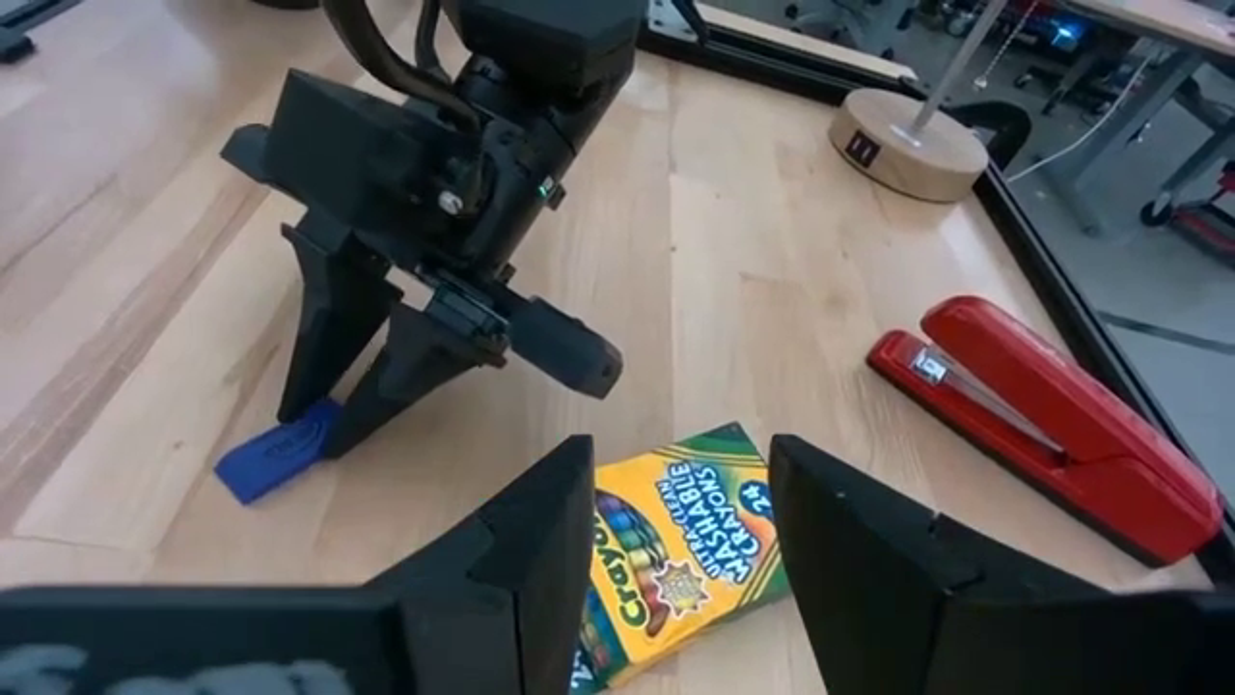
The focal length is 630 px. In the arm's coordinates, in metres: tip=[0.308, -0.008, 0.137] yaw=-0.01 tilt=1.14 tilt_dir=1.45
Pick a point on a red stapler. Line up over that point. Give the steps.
Red stapler: at (1044, 417)
Spot straight below the gripper: below the picture
Offset right in the picture ≈ 0.244 m
Offset up in the picture ≈ 0.139 m
Picture right, in the arm's axes = (cos(yaw), sin(yaw)) = (cos(-0.01), sin(-0.01)) = (1.000, -0.010)
Picture up, in the arm's axes = (-sin(yaw), cos(yaw)) = (0.010, 1.000)
Move = offset right * picture right + offset up * picture up = 0.244 * (1.000, -0.010) + 0.139 * (0.010, 1.000) = (0.245, 0.137) m
Goal = tip + move = (0.308, -0.008) + (0.245, 0.137) = (0.553, 0.129) m
Distance to move = sqrt(0.245^2 + 0.137^2) = 0.281 m
Lined up already (within 0.02 m)? 0.281 >= 0.02, so no
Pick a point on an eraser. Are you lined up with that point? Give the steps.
Eraser: at (276, 458)
Spot straight below the gripper: below the picture
Offset right in the picture ≈ -0.115 m
Offset up in the picture ≈ 0.075 m
Picture right, in the arm's axes = (cos(yaw), sin(yaw)) = (cos(-0.01), sin(-0.01)) = (1.000, -0.010)
Picture up, in the arm's axes = (-sin(yaw), cos(yaw)) = (0.010, 1.000)
Move = offset right * picture right + offset up * picture up = -0.115 * (1.000, -0.010) + 0.075 * (0.010, 1.000) = (-0.114, 0.076) m
Goal = tip + move = (0.308, -0.008) + (-0.114, 0.076) = (0.194, 0.068) m
Distance to move = sqrt((-0.114)^2 + 0.076^2) = 0.137 m
Lined up (within 0.02 m)? 0.137 >= 0.02, so no
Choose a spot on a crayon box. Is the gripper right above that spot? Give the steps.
Crayon box: at (674, 545)
Spot straight below the gripper: below the picture
Offset right in the picture ≈ 0.040 m
Offset up in the picture ≈ 0.049 m
Picture right, in the arm's axes = (cos(yaw), sin(yaw)) = (cos(-0.01), sin(-0.01)) = (1.000, -0.010)
Picture up, in the arm's axes = (-sin(yaw), cos(yaw)) = (0.010, 1.000)
Move = offset right * picture right + offset up * picture up = 0.040 * (1.000, -0.010) + 0.049 * (0.010, 1.000) = (0.040, 0.049) m
Goal = tip + move = (0.308, -0.008) + (0.040, 0.049) = (0.348, 0.041) m
Distance to move = sqrt(0.040^2 + 0.049^2) = 0.063 m
Lined up (within 0.02 m)? 0.063 >= 0.02, so no
